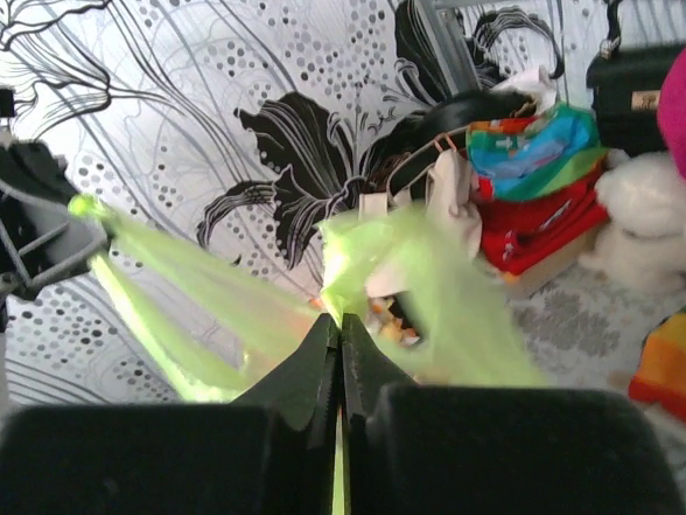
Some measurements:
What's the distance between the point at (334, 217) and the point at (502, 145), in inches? Somewhere around 13.8 inches.
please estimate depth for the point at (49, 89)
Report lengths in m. I'd estimate 0.639 meters.
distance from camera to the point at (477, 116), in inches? It's roughly 30.3 inches from the lens.
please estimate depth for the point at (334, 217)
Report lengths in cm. 93.8 centimeters or so.
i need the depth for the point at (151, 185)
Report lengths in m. Its depth is about 0.752 meters.
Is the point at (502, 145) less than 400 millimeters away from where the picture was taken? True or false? false
